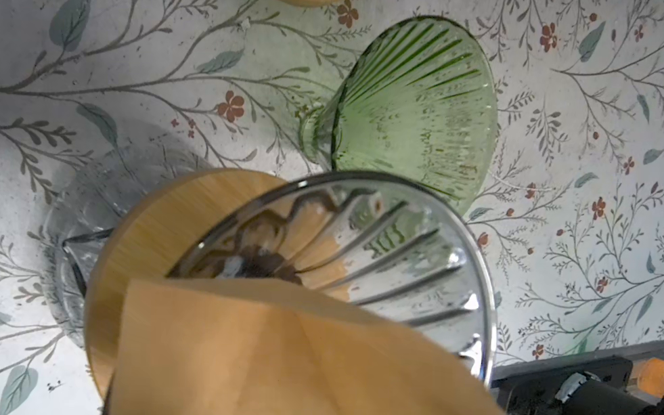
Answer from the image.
How far back from the lens is the spot at (135,57) in metres? Number only.

0.22

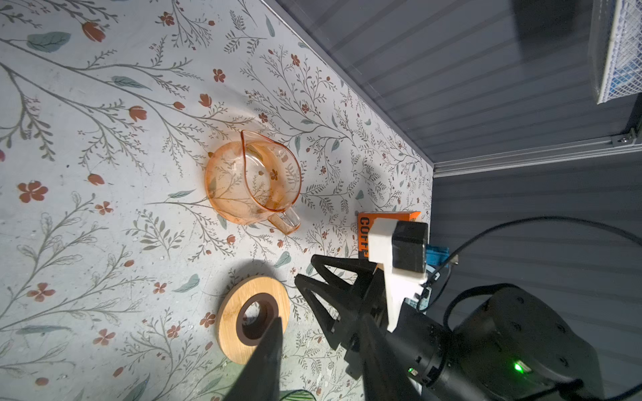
How far back from the lens is the spot at (214,278) in metres? Number only.

0.28

